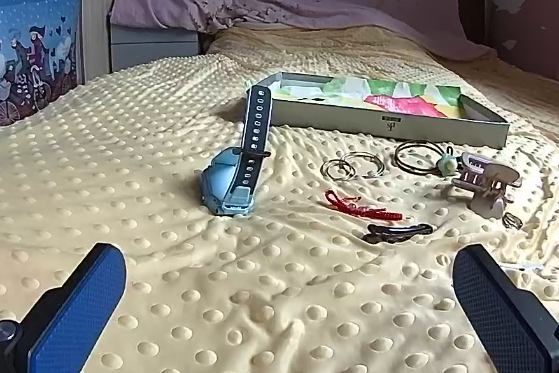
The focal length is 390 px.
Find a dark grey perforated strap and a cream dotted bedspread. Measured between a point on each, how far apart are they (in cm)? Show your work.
Dark grey perforated strap: at (258, 97), depth ≈ 29.1 cm
Cream dotted bedspread: at (276, 365), depth ≈ 16.8 cm
Difference across the image ≈ 14.1 cm
Depth difference = 29.1 - 16.8 = 12.3 cm
Distance = √(difference across the image² + depth difference²) = √(14.1² + 12.3²) = 18.7 cm
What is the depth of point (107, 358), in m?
0.157
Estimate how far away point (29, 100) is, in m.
0.938
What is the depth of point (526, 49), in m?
1.578
